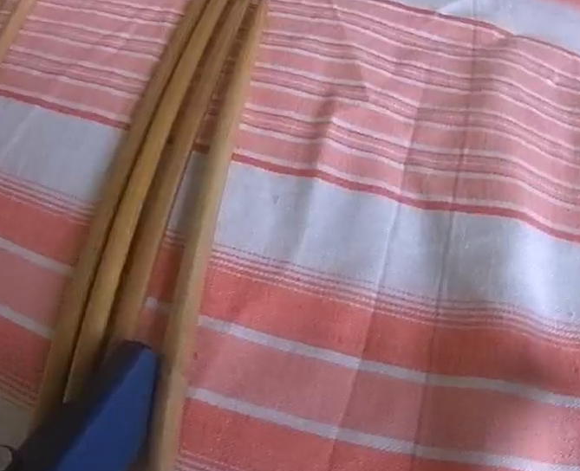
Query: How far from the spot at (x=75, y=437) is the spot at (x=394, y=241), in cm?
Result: 8.9
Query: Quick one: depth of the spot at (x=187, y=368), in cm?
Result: 12.0
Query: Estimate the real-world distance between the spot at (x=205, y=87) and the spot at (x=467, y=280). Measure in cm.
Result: 9.5
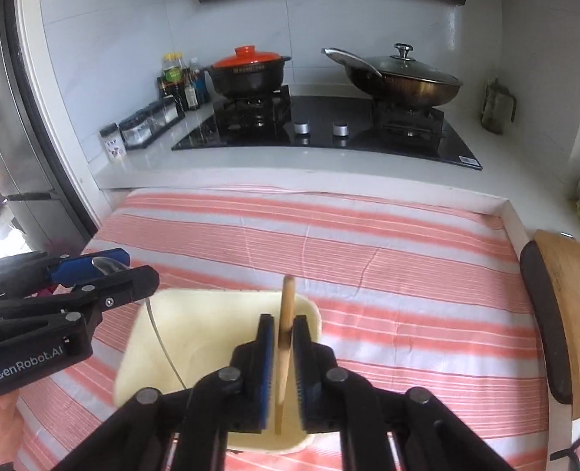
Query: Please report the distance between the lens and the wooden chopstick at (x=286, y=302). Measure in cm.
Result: 12.5
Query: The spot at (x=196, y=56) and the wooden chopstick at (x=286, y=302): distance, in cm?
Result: 111.0
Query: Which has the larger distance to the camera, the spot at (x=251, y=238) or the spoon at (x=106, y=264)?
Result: spot at (x=251, y=238)
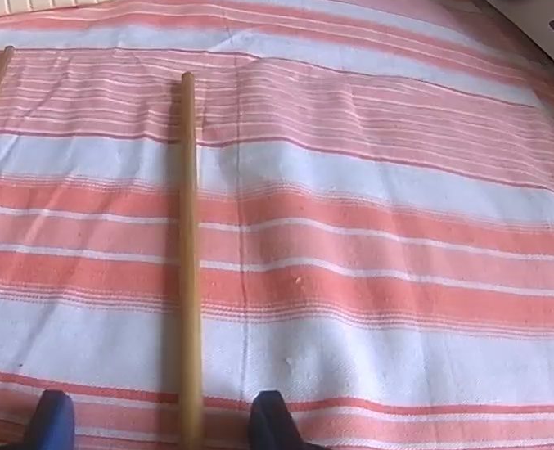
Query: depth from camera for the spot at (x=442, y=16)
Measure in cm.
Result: 38.4
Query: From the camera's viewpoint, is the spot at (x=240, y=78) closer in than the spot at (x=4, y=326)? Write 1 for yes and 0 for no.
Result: 0
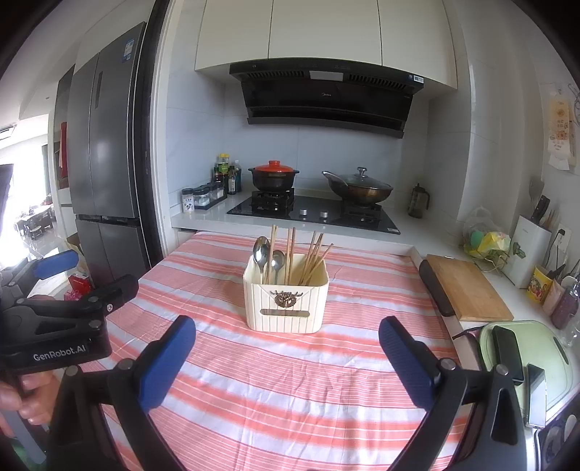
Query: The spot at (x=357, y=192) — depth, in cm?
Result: 89.7
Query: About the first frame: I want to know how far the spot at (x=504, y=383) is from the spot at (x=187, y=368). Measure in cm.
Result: 7.3
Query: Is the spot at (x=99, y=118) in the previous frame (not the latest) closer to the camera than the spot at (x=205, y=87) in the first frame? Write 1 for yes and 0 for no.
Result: 0
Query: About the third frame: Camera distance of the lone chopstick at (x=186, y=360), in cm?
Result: 13.0
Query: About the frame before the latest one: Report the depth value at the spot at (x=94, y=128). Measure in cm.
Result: 19.8
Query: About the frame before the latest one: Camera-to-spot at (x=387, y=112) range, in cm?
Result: 24.3
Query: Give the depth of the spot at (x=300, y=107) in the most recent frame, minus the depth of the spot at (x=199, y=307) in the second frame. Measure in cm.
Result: 77.3
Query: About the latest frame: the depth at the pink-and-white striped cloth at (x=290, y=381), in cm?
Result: 34.6
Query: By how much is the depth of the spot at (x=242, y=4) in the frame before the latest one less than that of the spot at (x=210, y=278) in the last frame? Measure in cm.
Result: 29.6
